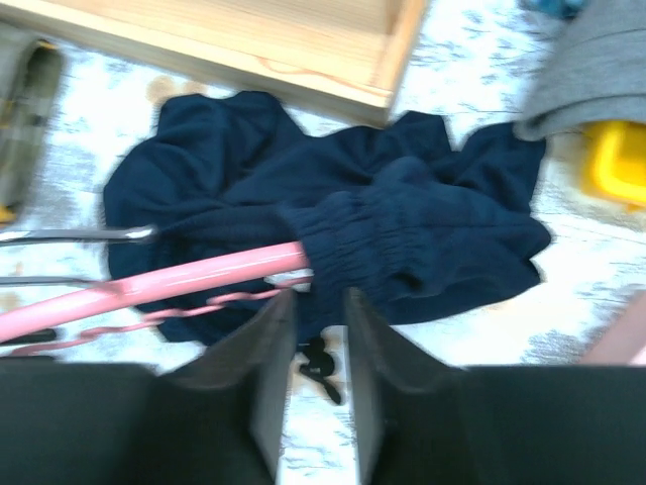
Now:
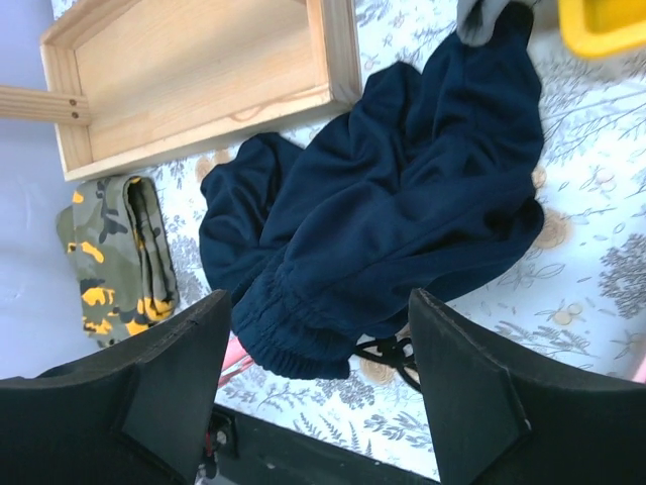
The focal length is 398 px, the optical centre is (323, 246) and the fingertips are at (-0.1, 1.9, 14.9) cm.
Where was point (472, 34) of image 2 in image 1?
[524, 133]
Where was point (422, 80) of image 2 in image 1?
[458, 143]
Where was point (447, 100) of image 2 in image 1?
[478, 171]
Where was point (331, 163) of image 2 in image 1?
[344, 162]
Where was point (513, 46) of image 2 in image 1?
[535, 158]
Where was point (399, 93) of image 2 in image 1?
[430, 140]
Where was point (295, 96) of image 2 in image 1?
[349, 83]
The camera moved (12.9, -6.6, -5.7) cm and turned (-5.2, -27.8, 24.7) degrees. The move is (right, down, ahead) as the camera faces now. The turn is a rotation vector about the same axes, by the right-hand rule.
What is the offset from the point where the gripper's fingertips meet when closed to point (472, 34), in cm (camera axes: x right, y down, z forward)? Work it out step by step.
Match in image 1: (524, 133)
Lens distortion: small
With the camera's turn undone = (524, 133) rotated by (5.2, 27.8, -24.7) degrees = (761, -143)
Shift in x = 761 - 472 = 289 px
Pixels from centre = 761 - 323 = 438 px
Depth = (focal length * move right - pixels from centre * move ahead) / shift = (398 * 12.9 - 438 * (-5.7)) / 289 = (5134.2 - (-2496.6)) / 289 = 7630.8 / 289 = 26.4 cm
Right of the camera ~ 10.1 cm
Down from the camera ~ -14.2 cm
From the fingertips = (right, down, depth) - fingertips = (10.1, -14.2, 26.4) - (-0.1, 1.9, 14.9) = (10.2, -16.1, 11.5) cm
Between the fingers? no
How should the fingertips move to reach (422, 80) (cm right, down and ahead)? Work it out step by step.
Match in image 1: (458, 143)
Lens distortion: small
With the camera's turn undone = (458, 143) rotated by (5.2, 27.8, -24.7) degrees = (648, -54)
Shift in x = 648 - 422 = 226 px
Pixels from centre = 648 - 323 = 325 px
Depth = (focal length * move right - pixels from centre * move ahead) / shift = (398 * 12.9 - 325 * (-5.7)) / 226 = (5134.2 - (-1852.5)) / 226 = 6986.7 / 226 = 30.9 cm
Right of the camera ~ 7.8 cm
Down from the camera ~ -13.0 cm
From the fingertips = (right, down, depth) - fingertips = (7.8, -13.0, 30.9) - (-0.1, 1.9, 14.9) = (7.9, -14.9, 16.0) cm
Between the fingers? no
